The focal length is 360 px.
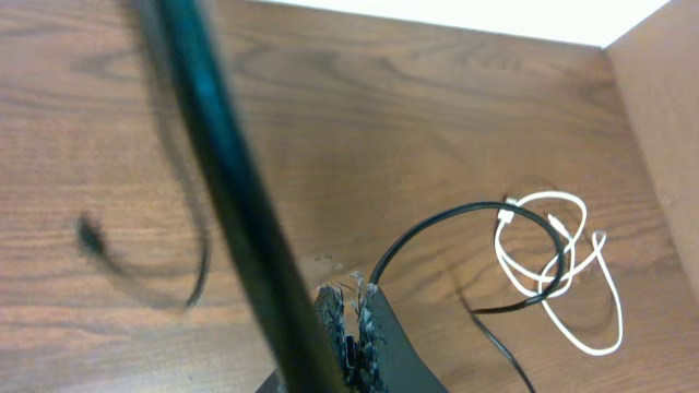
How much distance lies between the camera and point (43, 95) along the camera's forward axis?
1.030ft

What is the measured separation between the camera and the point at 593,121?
0.50 m

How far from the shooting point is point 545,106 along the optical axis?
0.48 metres

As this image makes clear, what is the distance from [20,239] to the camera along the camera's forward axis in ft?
0.91

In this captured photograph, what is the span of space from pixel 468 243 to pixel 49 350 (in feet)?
1.25

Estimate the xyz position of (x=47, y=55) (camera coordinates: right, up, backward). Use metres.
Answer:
(-0.277, 0.130, -0.325)

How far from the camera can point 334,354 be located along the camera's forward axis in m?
0.07

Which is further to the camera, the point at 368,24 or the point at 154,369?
the point at 368,24

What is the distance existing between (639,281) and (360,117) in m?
0.40

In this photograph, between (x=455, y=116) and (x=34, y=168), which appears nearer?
(x=34, y=168)

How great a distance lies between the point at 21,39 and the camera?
0.32 m

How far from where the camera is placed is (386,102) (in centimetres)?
41.2

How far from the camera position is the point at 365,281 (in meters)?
0.34

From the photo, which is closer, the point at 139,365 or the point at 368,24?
the point at 139,365

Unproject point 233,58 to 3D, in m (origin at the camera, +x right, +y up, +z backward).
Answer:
(-0.120, 0.145, -0.375)

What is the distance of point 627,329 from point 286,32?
52.4 centimetres

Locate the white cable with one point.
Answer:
[545, 277]

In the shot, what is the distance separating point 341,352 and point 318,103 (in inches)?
13.69
